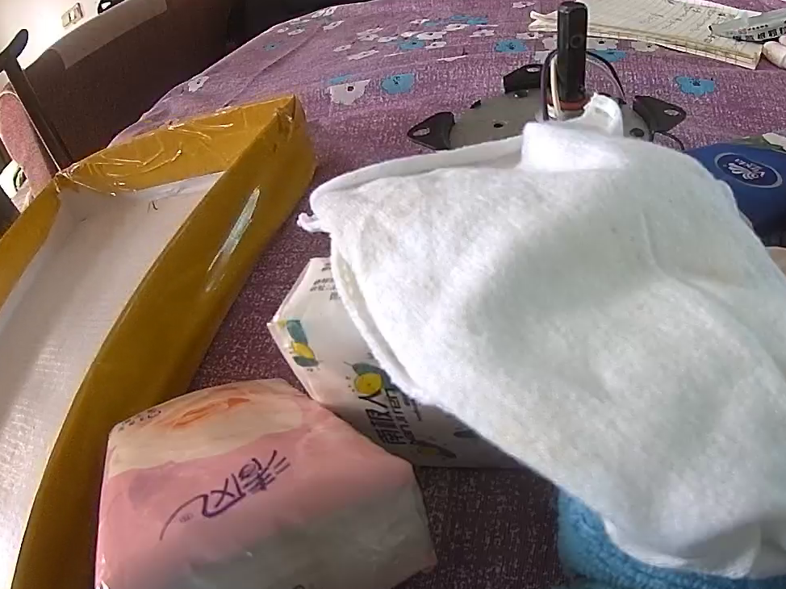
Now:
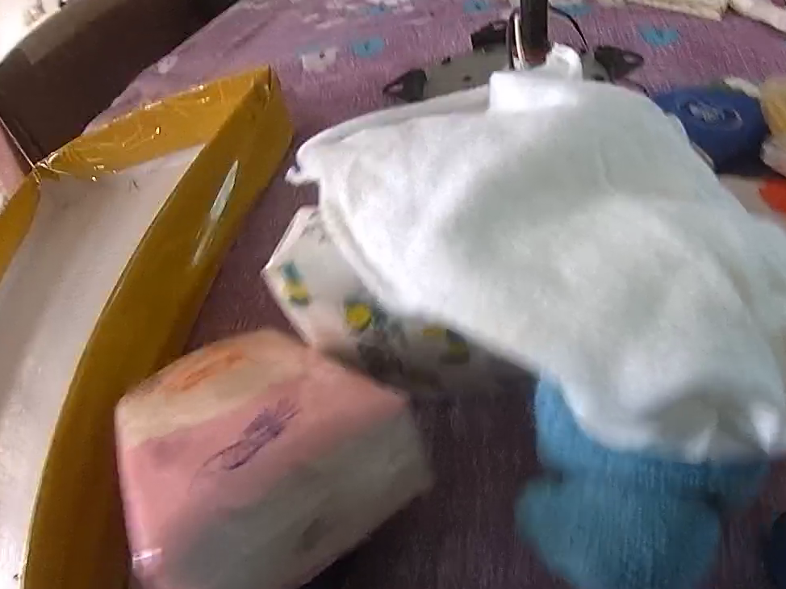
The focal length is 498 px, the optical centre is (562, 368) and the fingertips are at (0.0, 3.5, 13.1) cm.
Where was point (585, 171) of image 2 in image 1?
[629, 246]
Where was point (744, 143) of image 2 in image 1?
[784, 204]
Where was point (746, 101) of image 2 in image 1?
out of view
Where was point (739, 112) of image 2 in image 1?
[778, 170]
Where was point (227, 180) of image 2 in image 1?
[244, 211]
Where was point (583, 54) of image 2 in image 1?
[622, 105]
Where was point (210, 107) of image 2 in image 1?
[232, 134]
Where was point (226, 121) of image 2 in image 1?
[246, 150]
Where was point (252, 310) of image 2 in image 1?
[260, 353]
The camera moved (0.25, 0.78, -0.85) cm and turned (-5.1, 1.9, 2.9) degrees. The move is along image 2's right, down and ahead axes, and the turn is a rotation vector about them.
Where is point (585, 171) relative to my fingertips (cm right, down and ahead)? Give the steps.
Match in image 1: (629, 246)
Lens distortion: too large to triangulate
Depth: about 7.5 cm
Right of the camera: about 0.4 cm
Down from the camera: about -3.1 cm
From the fingertips = (right, down, depth) - fingertips = (0.4, -3.1, 7.5) - (0.0, 3.5, 13.1) = (0.4, -6.6, -5.6) cm
Is that point where the fingertips would close? no
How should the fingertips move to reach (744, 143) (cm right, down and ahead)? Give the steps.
Match in image 1: (784, 204)
Lens distortion: large, but it mostly cancels out here
Without the rotation = (784, 204) rotated by (5.1, -1.9, -2.9) degrees = (762, 145)
Parallax in x = 762 - 744 = 18 px
Pixels from centre = 762 - 562 = 200 px
Depth = (focal length * move right - pixels from centre * move ahead) / parallax = (498 * 0.25 - 200 * (-0.85)) / 18 = (124.5 - (-170)) / 18 = 294.5 / 18 = 16.4 cm
Right of the camera: about 6.8 cm
Down from the camera: about -8.5 cm
From the fingertips = (right, down, depth) - fingertips = (6.8, -8.5, 16.4) - (0.0, 3.5, 13.1) = (6.8, -12.0, 3.3) cm
Is that point where the fingertips would close? no
